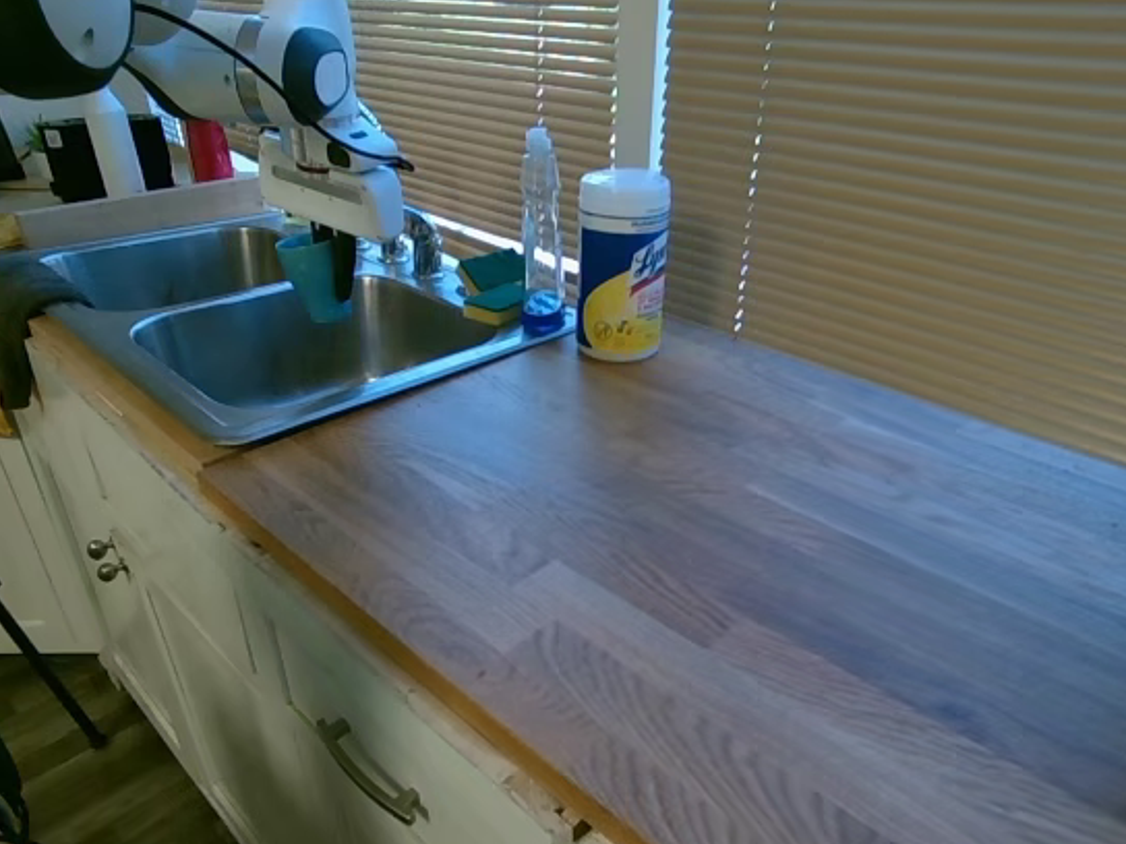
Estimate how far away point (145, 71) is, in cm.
72.0
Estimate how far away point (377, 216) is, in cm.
85.1
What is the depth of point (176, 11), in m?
0.71
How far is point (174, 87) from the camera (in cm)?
73.6
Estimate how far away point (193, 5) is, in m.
0.71
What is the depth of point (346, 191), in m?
0.86
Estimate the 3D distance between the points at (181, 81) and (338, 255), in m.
0.24
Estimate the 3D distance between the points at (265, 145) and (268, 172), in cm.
3.1
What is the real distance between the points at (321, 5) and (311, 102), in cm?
9.4
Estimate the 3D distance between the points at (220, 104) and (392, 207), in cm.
18.3
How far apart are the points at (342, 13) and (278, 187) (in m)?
0.21
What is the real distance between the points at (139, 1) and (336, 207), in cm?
35.4
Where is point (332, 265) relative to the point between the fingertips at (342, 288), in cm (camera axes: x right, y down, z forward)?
-0.5, -2.0, -2.7
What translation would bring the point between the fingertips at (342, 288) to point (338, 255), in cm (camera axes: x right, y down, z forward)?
0.7, -2.8, -4.3
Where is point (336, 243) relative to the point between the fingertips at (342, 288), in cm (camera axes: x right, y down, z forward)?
0.7, -4.0, -5.2
